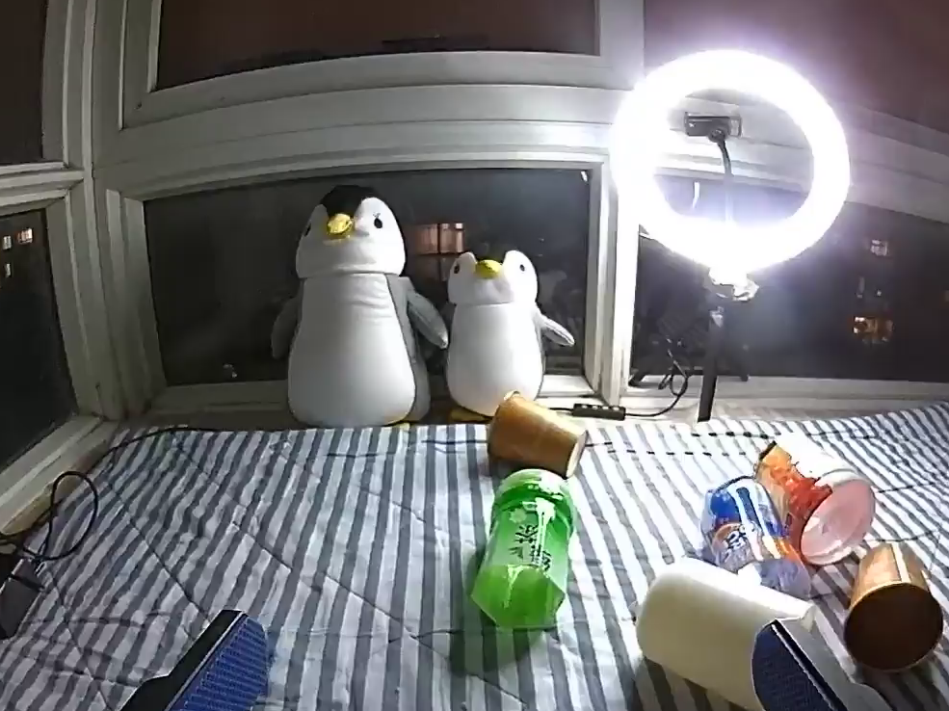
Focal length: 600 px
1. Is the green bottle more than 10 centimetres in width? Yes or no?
No.
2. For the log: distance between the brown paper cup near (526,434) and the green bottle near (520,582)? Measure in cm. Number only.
22.0
